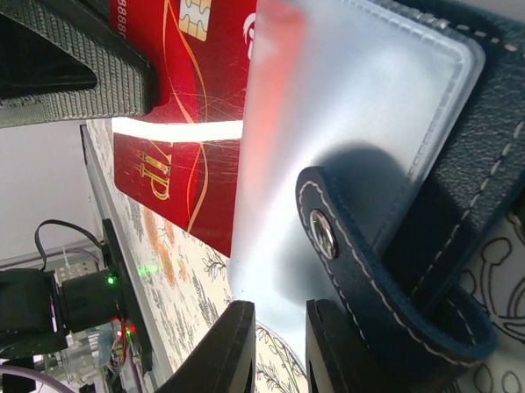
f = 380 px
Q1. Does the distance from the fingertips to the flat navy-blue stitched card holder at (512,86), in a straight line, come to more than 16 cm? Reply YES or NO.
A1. NO.

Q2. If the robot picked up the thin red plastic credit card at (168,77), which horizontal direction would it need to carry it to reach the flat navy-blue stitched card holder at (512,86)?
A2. Right.

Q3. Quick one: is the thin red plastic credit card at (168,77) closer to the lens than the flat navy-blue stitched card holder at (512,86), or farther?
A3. Farther.

